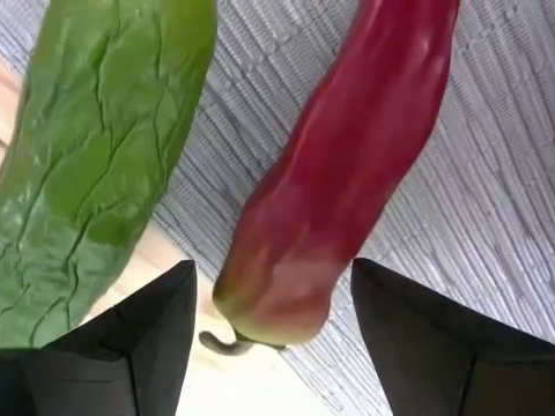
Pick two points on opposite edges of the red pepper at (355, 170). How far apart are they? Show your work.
Actual size ~ 3.2 cm
Edge pixels: (292, 135), (393, 192)
Size in the image = sqrt((393 - 292)**2 + (192 - 135)**2) = 116 px
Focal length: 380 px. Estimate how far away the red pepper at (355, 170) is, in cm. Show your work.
Depth = focal length * actual size / size in the image = 380 * 3.2 / 116 = 10.5 cm
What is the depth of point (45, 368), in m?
0.038
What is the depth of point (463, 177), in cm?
12.7
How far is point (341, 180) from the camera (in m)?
0.096
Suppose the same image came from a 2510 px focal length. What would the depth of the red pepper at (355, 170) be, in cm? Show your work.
Depth = focal length * actual size / size in the image = 2510 * 3.2 / 116 = 69.2 cm
